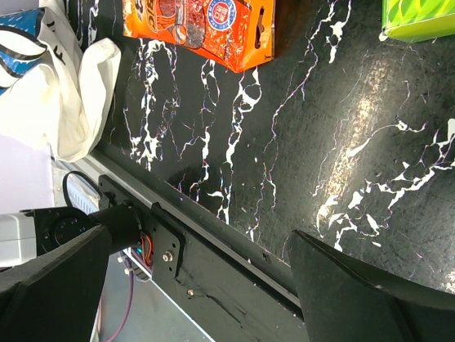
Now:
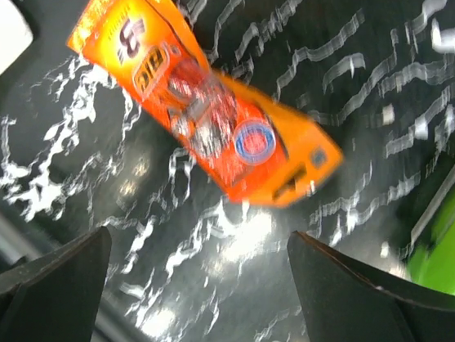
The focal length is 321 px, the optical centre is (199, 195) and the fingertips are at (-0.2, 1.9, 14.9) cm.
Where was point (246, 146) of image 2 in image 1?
[217, 19]
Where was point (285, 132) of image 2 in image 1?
out of view
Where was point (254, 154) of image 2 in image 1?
[225, 20]
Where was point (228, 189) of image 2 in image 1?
[226, 61]
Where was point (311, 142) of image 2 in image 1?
out of view
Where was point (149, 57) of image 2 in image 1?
[147, 3]
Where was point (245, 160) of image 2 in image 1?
[222, 29]
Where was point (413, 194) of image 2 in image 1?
out of view
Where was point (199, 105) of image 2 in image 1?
[180, 11]
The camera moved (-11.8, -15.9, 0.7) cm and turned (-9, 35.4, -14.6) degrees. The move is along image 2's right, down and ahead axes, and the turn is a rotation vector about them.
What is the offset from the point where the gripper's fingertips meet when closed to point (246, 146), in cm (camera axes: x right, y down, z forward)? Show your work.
In image 1: (217, 19)
Lens distortion: small
Without the rotation = (217, 19) rotated by (9, -35.4, 14.6) degrees = (57, -100)
Parallax in y = -100 − 146 = -246 px
Pixels from centre = -100 − 195 = -295 px
Depth = (focal length × move down − pixels from centre × move ahead) ÷ parallax = (321 × (-15.9) − (-295) × 0.7) ÷ (-246) = (-5103.9 − (-206.5)) ÷ (-246) = -4897.4 ÷ (-246) = 19.9 cm
Right of the camera = (x − centre x) × depth ÷ focal length = (246 − 199) × 19.9 ÷ 321 = 2.9 cm
Down from the camera = (y − centre y) × depth ÷ focal length = (146 − 195) × 19.9 ÷ 321 = -3.0 cm
Offset = (right, down, depth) − fingertips = (2.9, -3.0, 19.9) − (-0.2, 1.9, 14.9) = (3.1, -4.9, 5.0) cm
Is that point where the fingertips would close? no
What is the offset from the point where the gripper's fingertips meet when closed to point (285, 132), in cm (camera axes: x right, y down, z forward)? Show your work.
In image 1: out of view, so can't triangulate
Depth by eye ≈ 19.2 cm
Right of the camera = (x − centre x) × depth ÷ focal length = (285 − 199) × 19.2 ÷ 321 = 5.1 cm
Down from the camera = (y − centre y) × depth ÷ focal length = (132 − 195) × 19.2 ÷ 321 = -3.8 cm
Offset = (right, down, depth) − fingertips = (5.1, -3.8, 19.2) − (-0.2, 1.9, 14.9) = (5.3, -5.7, 4.3) cm
Is that point where the fingertips would close? no
